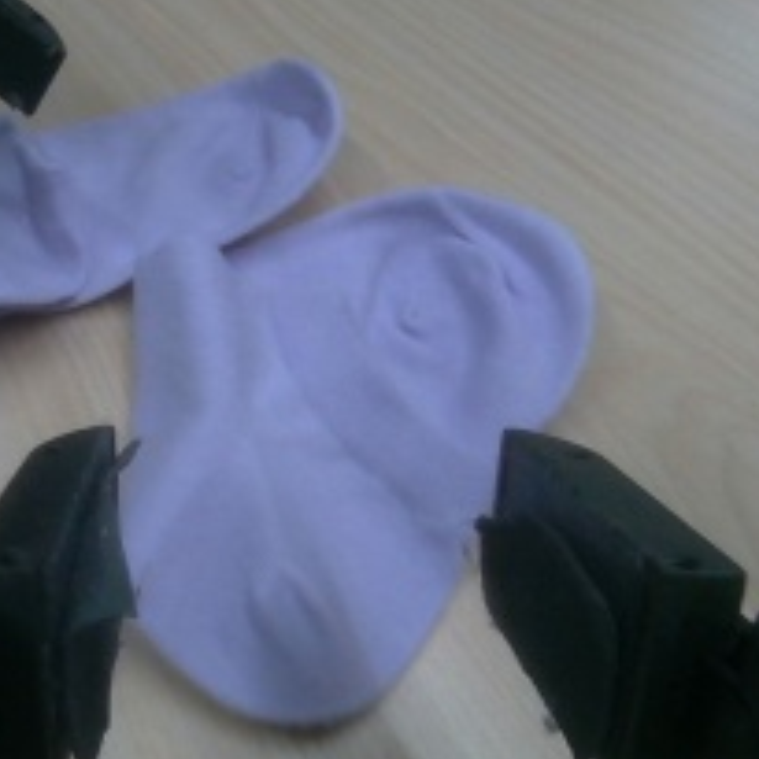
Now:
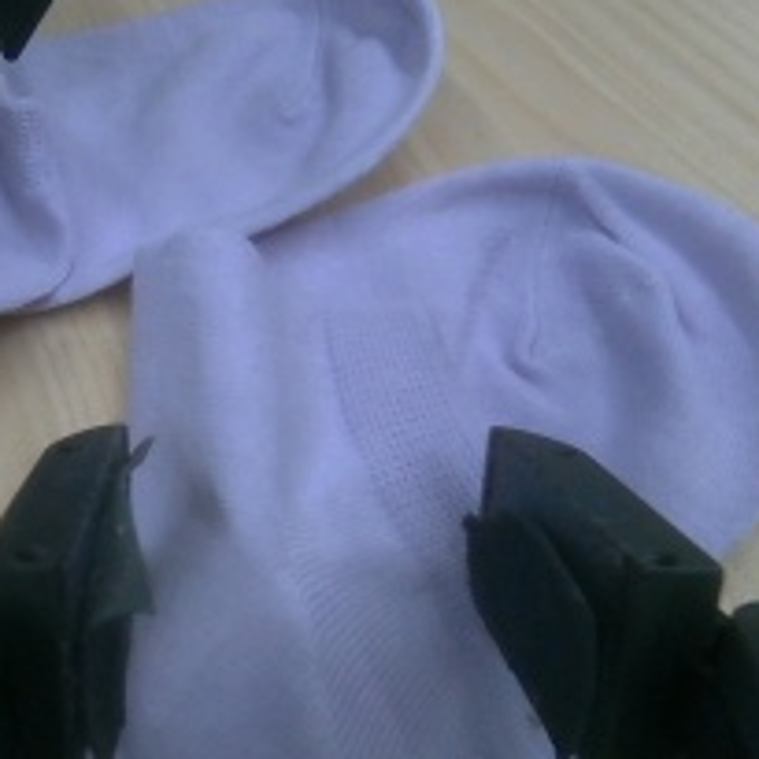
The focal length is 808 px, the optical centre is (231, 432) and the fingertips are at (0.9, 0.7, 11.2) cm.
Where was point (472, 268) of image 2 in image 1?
[372, 265]
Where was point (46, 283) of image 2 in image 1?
[70, 287]
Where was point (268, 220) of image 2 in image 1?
[230, 235]
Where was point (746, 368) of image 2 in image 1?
[552, 313]
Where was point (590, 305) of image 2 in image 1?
[452, 284]
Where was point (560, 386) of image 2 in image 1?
[433, 337]
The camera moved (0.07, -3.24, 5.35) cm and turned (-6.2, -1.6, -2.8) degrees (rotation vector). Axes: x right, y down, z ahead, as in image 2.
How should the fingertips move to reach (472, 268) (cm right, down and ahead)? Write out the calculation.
Match in image 1: (372, 265)
Lens distortion: small
With the camera's turn undone = (372, 265) rotated by (6.2, 1.6, 2.8) degrees = (410, 178)
Shift in y = 178 - 268 = -90 px
Pixels from centre = 178 - 432 = -254 px
Depth = (focal length * move down - pixels from centre * move ahead) / shift = (808 * (-3.24) - (-254) * 5.35) / (-90) = (-2617.92 - (-1358.9)) / (-90) = -1259.02 / (-90) = 14.0 cm
Right of the camera = (x - centre x) * depth / focal length = (472 - 231) * 14.0 / 808 = 4.2 cm
Down from the camera = (y - centre y) * depth / focal length = (268 - 432) * 14.0 / 808 = -2.8 cm
From the fingertips = (right, down, depth) - fingertips = (4.2, -2.8, 14.0) - (0.9, 0.7, 11.2) = (3.3, -3.5, 2.8) cm
Would the fingertips close on that exact spot? no
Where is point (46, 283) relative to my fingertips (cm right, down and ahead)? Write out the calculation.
Match in image 1: (70, 287)
Lens distortion: small
With the camera's turn undone = (70, 287) rotated by (6.2, 1.6, 2.8) degrees = (99, 188)
Shift in y = 188 - 283 = -95 px
Pixels from centre = 188 - 432 = -244 px
Depth = (focal length * move down - pixels from centre * move ahead) / shift = (808 * (-3.24) - (-244) * 5.35) / (-95) = (-2617.92 - (-1305.4)) / (-95) = -1312.52 / (-95) = 13.8 cm
Right of the camera = (x - centre x) * depth / focal length = (46 - 231) * 13.8 / 808 = -3.2 cm
Down from the camera = (y - centre y) * depth / focal length = (283 - 432) * 13.8 / 808 = -2.5 cm
From the fingertips = (right, down, depth) - fingertips = (-3.2, -2.5, 13.8) - (0.9, 0.7, 11.2) = (-4.1, -3.2, 2.6) cm
Would the fingertips close on that exact spot? no
